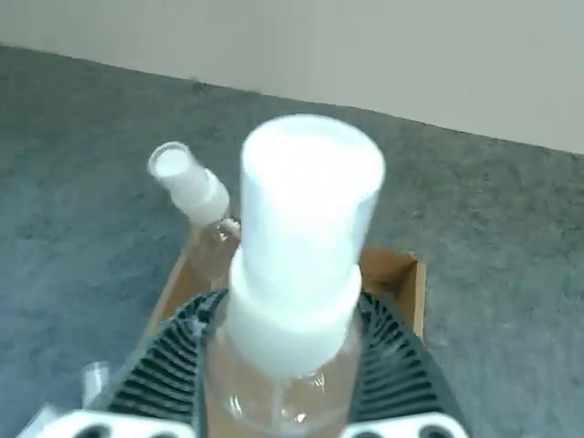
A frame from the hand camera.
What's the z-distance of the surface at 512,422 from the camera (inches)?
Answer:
Roughly 9.7 in from the viewpoint.
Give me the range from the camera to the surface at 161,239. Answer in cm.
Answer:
31.8 cm from the camera.
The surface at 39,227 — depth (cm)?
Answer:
Depth: 32.4 cm.
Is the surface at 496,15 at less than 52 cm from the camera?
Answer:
yep
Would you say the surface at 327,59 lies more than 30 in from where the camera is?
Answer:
nope
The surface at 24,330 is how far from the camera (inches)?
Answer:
I'd estimate 10.9 in.
